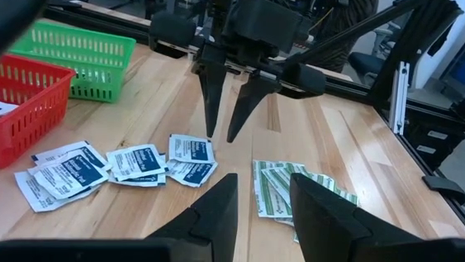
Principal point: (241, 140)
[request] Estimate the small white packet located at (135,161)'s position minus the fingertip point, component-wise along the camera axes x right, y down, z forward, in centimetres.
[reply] (-11.7, 0.2, 16.1)
